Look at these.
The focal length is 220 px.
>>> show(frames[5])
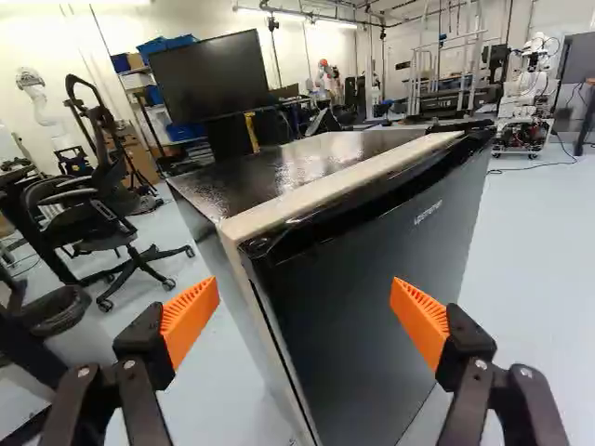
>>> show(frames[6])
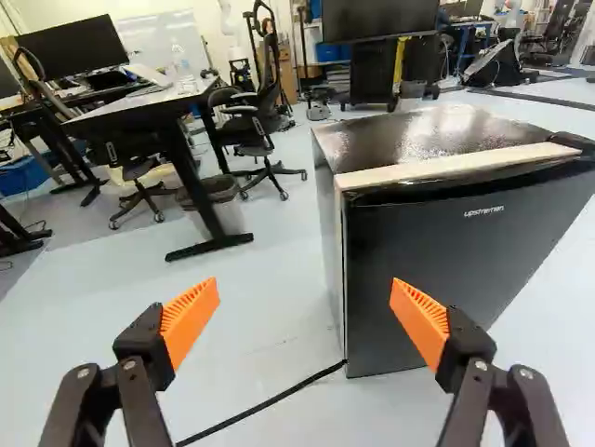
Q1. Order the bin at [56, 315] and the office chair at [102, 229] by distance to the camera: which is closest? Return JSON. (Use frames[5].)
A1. {"estimate": "bin"}

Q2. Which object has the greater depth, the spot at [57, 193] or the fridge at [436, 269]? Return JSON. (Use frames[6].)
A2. {"estimate": "spot at [57, 193]"}

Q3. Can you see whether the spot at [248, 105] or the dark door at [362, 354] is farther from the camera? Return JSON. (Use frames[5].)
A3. {"estimate": "spot at [248, 105]"}

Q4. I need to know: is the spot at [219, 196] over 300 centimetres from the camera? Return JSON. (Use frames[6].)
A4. {"estimate": false}

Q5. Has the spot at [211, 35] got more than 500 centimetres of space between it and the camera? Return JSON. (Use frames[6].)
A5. {"estimate": false}

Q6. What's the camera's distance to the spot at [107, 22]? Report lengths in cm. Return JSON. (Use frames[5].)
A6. {"estimate_cm": 323.8}

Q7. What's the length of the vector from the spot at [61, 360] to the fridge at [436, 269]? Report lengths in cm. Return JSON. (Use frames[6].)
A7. {"estimate_cm": 160.8}

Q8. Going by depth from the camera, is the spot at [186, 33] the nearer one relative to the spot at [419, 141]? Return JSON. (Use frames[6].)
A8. {"estimate": false}

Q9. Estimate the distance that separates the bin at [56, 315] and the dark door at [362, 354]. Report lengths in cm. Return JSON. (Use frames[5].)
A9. {"estimate_cm": 107.2}

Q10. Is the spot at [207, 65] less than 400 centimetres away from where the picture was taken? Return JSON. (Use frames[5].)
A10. {"estimate": true}

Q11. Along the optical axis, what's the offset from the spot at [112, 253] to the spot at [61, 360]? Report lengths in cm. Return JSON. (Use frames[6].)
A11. {"estimate_cm": -58.5}

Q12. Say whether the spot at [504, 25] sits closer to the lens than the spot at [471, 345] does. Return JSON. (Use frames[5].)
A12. {"estimate": false}

